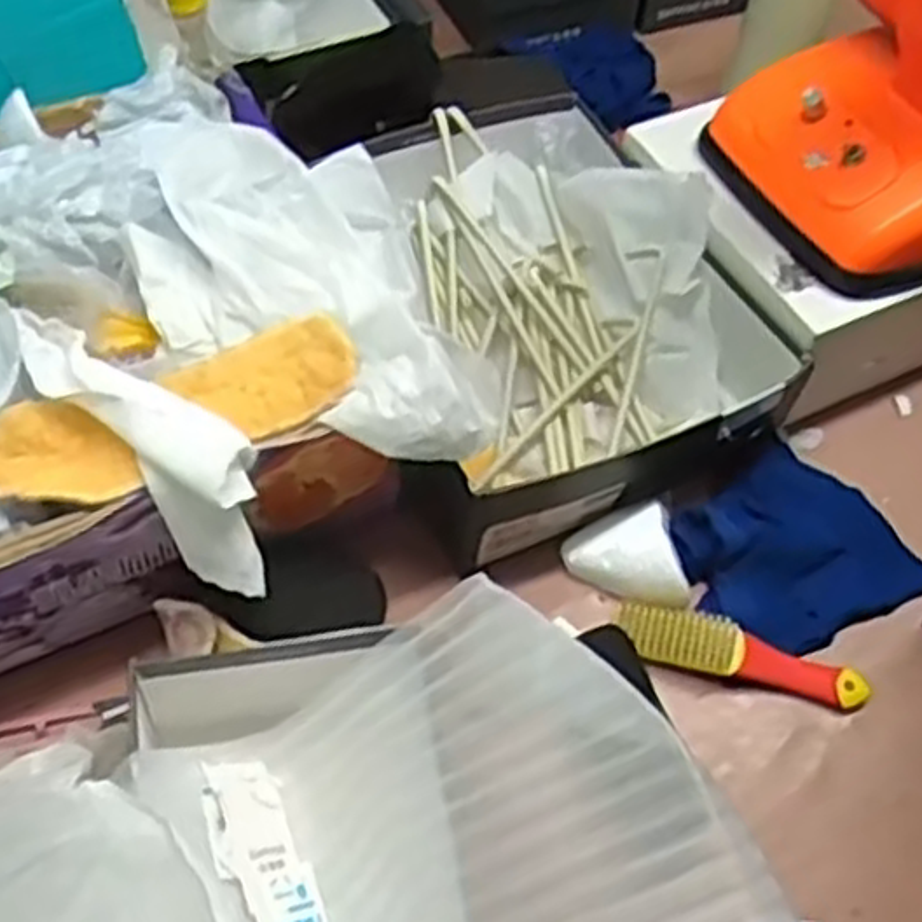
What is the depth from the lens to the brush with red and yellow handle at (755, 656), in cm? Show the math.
Opposite edges: (615, 621), (871, 687)
Physical size across the line of sight ~ 16.4 cm
Size in the image = sqrt((871 - 615)**2 + (687 - 621)**2) = 264 px
Focal length ~ 1150 px
Distance from the camera = focal length * physical size / size in the image = 1150 * 16.4 / 264 = 71.4 cm
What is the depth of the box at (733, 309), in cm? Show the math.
Opposite edges: (452, 105), (620, 507)
Physical size across the line of sight ~ 31.1 cm
Size in the image = sqrt((620 - 452)**2 + (507 - 105)**2) = 436 px
Distance from the camera = focal length * physical size / size in the image = 1150 * 31.1 / 436 = 82.0 cm
